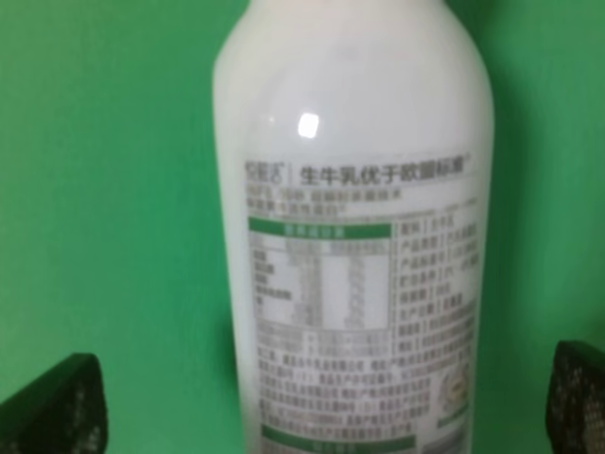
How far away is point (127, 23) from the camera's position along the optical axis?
0.15m

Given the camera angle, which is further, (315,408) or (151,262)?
(151,262)

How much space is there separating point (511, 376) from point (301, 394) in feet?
0.29

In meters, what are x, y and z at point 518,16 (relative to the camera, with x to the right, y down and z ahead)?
(0.054, -0.053, 0.147)

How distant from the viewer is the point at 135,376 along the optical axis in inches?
6.93

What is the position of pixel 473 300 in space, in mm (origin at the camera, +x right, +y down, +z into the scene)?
(34, 15, 117)

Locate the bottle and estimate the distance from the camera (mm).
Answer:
[354, 237], 101 mm

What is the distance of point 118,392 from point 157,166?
0.07 m

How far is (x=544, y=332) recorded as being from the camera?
170mm

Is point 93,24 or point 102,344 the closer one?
point 93,24

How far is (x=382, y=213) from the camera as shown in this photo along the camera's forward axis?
10.0 cm

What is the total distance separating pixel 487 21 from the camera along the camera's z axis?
0.15 m

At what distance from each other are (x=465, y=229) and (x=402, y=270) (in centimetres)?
1.6

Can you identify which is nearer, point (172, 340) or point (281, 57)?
point (281, 57)

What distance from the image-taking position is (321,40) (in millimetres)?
99

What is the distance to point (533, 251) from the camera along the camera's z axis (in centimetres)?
16.3

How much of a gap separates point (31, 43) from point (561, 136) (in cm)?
14.1

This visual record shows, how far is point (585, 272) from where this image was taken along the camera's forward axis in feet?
0.54
